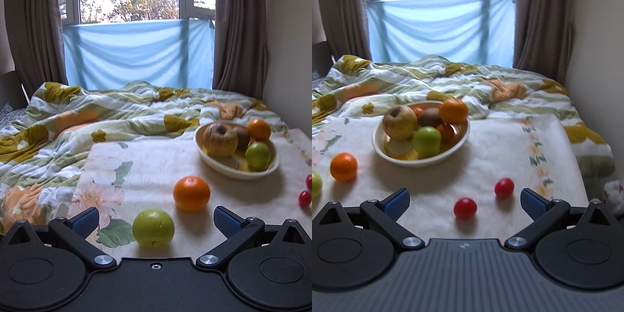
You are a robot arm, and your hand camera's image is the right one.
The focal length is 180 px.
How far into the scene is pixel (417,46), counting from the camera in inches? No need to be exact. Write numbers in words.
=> Fifty-one inches
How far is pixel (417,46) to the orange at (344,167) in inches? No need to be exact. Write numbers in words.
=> Fifty-seven inches
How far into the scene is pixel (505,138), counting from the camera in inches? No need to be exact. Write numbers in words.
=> Fourteen inches
